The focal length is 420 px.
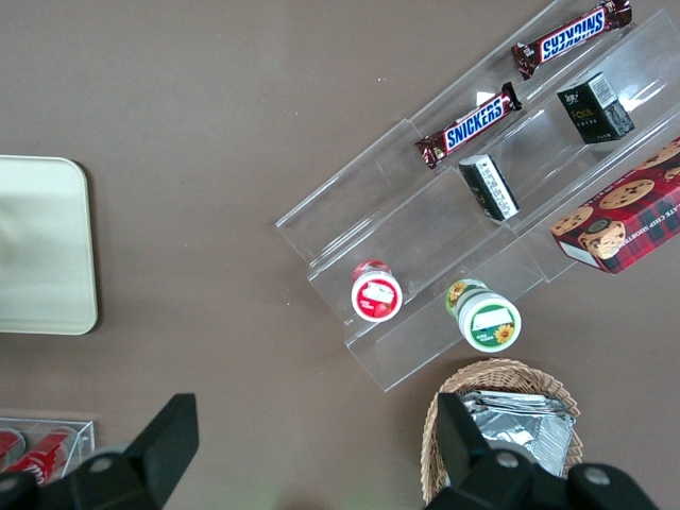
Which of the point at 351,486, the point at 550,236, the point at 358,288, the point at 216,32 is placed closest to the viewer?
the point at 358,288

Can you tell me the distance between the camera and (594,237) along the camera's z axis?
370 millimetres

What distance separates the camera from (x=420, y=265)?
0.61m

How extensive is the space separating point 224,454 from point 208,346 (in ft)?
0.59

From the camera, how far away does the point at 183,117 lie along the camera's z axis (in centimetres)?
56.9

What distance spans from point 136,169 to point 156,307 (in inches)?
7.88

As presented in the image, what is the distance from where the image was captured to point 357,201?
590 millimetres

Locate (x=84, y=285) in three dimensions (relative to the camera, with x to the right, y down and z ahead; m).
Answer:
(-0.378, 0.048, 0.613)

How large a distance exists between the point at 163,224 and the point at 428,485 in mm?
528

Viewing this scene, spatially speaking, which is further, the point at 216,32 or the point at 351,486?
the point at 351,486

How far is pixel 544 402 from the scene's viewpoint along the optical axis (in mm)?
586

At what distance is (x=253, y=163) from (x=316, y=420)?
0.40 meters

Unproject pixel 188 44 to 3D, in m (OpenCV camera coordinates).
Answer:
(-0.205, -0.270, 0.550)

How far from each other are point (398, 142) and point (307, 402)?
16.17 inches

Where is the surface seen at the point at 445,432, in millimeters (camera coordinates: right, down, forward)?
(31, 56, 131)

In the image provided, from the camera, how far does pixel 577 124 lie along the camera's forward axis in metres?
0.49

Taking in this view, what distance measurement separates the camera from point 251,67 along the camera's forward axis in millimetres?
556

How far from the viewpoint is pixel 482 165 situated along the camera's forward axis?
43.2 cm

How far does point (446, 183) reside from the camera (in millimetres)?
585

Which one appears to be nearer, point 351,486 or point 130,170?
point 130,170

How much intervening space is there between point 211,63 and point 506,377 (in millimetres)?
601

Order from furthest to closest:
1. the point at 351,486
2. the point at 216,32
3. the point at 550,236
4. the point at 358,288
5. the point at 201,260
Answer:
the point at 351,486 → the point at 201,260 → the point at 216,32 → the point at 550,236 → the point at 358,288
